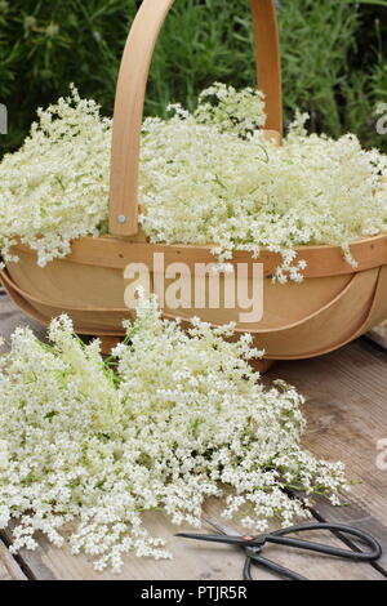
Measure the scissor handle located at column 328, row 548 for me, longest side. (Unit: cm)
~9.3 cm.
which of the scissor handle located at column 328, row 548 and the white flower cluster located at column 231, row 108 does the camera see from farther away
The white flower cluster.
Measure the white flower cluster located at column 231, row 108 to the scissor blade located at column 217, row 538, straight line. (Unit: cm)
~55.7 cm.
